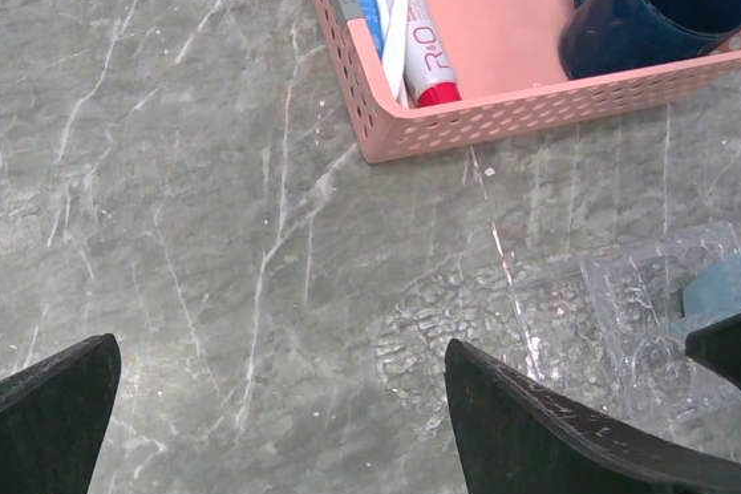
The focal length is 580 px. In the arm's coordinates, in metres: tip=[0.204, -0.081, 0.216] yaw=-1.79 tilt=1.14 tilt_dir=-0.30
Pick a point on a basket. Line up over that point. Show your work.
Basket: pixel (501, 4)
Spot straight below the gripper: (234, 395)
Offset right in the picture ≈ 0.191 m
Offset up in the picture ≈ 0.296 m
Picture right, in the arm's axes = (cos(yaw), sin(yaw)) = (cos(-1.79), sin(-1.79)) = (-0.217, -0.976)
Picture up, in the arm's axes = (-sin(yaw), cos(yaw)) = (0.976, -0.217)
Move = offset right × picture right + offset up × picture up = 0.191 × (-0.217, -0.976) + 0.296 × (0.976, -0.217) = (0.247, -0.251) m
Goal = tip + move = (0.204, -0.081) + (0.247, -0.251) = (0.451, -0.332) m
Length of the move = √(0.247² + (-0.251)²) = 0.352 m
Lined up to begin with (within 0.02 m)? 0.352 ≥ 0.02, so no
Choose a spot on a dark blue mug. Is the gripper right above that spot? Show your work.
Dark blue mug: pixel (689, 4)
Spot straight below the gripper: (234, 395)
Offset right in the picture ≈ 0.304 m
Offset up in the picture ≈ 0.272 m
Picture right, in the arm's axes = (cos(yaw), sin(yaw)) = (cos(-1.79), sin(-1.79)) = (-0.217, -0.976)
Picture up, in the arm's axes = (-sin(yaw), cos(yaw)) = (0.976, -0.217)
Move = offset right × picture right + offset up × picture up = 0.304 × (-0.217, -0.976) + 0.272 × (0.976, -0.217) = (0.200, -0.356) m
Goal = tip + move = (0.204, -0.081) + (0.200, -0.356) = (0.404, -0.437) m
Length of the move = √(0.200² + (-0.356)²) = 0.408 m
Lined up (within 0.02 m)? 0.408 ≥ 0.02, so no
